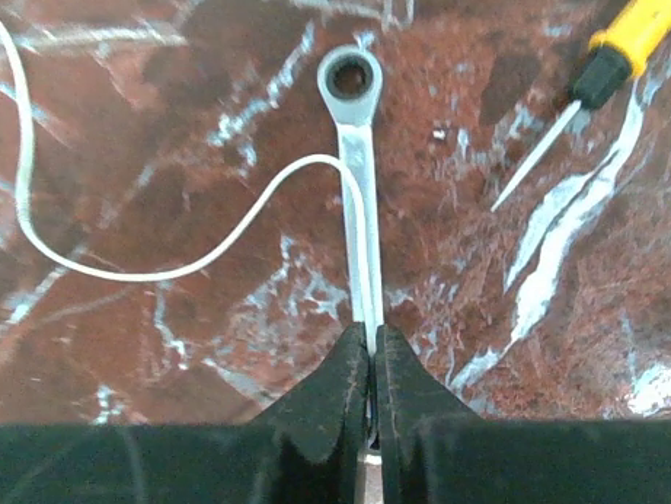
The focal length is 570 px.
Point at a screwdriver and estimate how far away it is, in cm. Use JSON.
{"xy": [635, 32], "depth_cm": 16.6}
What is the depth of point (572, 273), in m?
0.18
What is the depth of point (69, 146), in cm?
20.7
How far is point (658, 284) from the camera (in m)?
0.18
